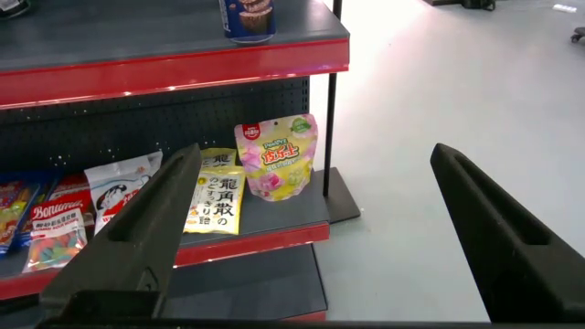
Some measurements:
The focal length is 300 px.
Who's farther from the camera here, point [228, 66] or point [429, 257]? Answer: point [429, 257]
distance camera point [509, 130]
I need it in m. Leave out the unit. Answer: 1.766
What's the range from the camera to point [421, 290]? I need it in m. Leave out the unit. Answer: 1.116
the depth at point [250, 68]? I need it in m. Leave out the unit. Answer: 0.370
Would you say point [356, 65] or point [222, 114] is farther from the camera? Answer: point [356, 65]
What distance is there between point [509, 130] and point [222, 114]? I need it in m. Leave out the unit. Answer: 1.746
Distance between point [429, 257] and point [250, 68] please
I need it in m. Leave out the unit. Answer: 1.128
